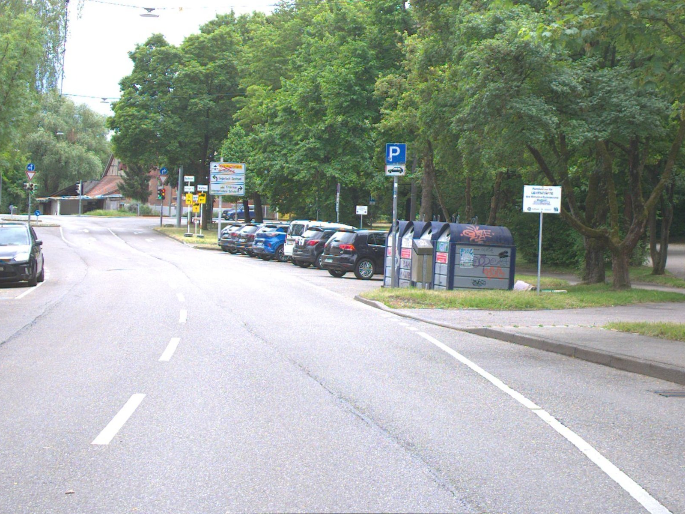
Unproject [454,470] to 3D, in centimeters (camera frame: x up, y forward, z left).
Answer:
(-135, 931, -71)

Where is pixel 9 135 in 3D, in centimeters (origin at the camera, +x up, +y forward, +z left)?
(465, 5644, 1278)

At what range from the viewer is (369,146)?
70777 millimetres

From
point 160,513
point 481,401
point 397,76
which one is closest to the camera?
point 160,513

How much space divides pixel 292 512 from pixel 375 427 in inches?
125

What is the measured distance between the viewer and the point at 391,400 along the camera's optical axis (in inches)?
507

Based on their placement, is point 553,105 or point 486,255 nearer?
point 553,105

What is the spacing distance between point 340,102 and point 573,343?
37.8 metres

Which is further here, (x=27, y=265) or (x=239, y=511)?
(x=27, y=265)

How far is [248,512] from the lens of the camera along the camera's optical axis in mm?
7982

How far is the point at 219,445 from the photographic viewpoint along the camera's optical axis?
10230 mm

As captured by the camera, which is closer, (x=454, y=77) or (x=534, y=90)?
(x=534, y=90)

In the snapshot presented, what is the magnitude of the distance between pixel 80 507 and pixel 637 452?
403 centimetres

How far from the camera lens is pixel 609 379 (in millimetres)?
14800

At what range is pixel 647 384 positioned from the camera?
14400 millimetres

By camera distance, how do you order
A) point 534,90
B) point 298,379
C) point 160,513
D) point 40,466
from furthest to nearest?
point 534,90 → point 298,379 → point 40,466 → point 160,513

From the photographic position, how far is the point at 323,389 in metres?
13.8

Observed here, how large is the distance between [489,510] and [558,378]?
6.89 m

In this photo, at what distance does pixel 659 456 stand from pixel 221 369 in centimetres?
657

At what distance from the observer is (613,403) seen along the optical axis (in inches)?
502

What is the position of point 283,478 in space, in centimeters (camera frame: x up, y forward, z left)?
(-135, 898, 36)

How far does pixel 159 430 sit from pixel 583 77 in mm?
19945

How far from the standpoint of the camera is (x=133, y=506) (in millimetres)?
8023
